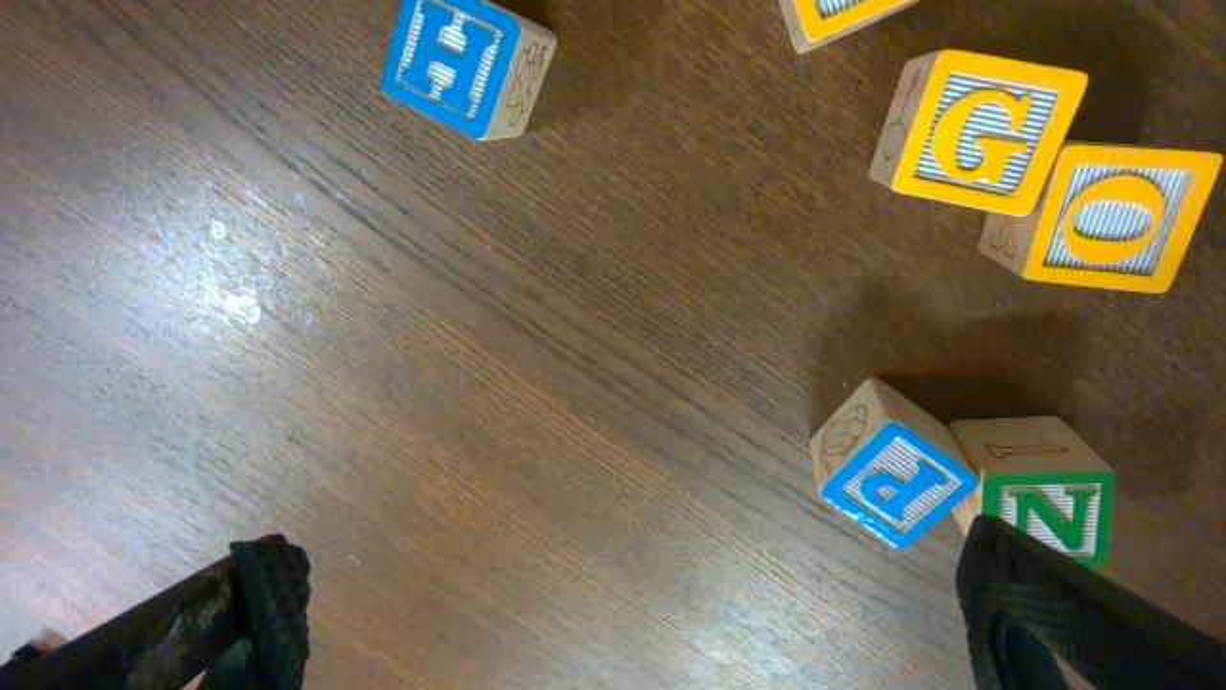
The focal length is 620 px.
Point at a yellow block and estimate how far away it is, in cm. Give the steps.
Location: (1104, 236)
Edge pixels: (1093, 285), (1106, 146)
Apparent size = √((1106 − 1093)² + (285 − 146)²) = 140 px
Physical size ≈ 3.0 cm
Distance = focal length × physical size / apparent size = 620 × 3.0 / 140 = 13.3 cm
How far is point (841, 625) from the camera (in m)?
0.22
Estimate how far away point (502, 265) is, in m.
0.20
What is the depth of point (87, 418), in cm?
26.5
